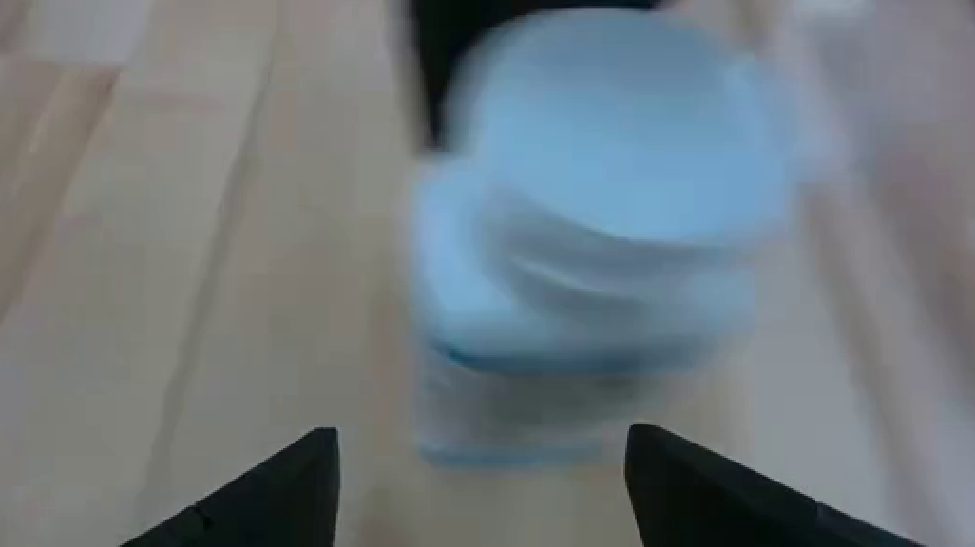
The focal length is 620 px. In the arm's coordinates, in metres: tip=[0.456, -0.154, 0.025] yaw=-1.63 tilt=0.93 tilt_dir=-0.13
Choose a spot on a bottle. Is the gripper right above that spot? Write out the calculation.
Bottle: pixel (603, 192)
Where the gripper would land: (483, 455)
Offset right in the image ≈ 0.007 m
Offset up in the image ≈ 0.012 m
Image right, in the arm's axes = (cos(yaw), sin(yaw)) = (cos(-1.63), sin(-1.63)) = (-0.059, -0.998)
Image up, in the arm's axes = (-sin(yaw), cos(yaw)) = (0.998, -0.059)
Move = offset right × image right + offset up × image up = 0.007 × (-0.059, -0.998) + 0.012 × (0.998, -0.059) = (0.012, -0.008) m
New position = tip + move = (0.456, -0.154) + (0.012, -0.008) = (0.468, -0.162) m
Length of the move = √(0.012² + (-0.008)²) = 0.014 m
Lined up (within 0.02 m)? 0.014 < 0.02, so yes
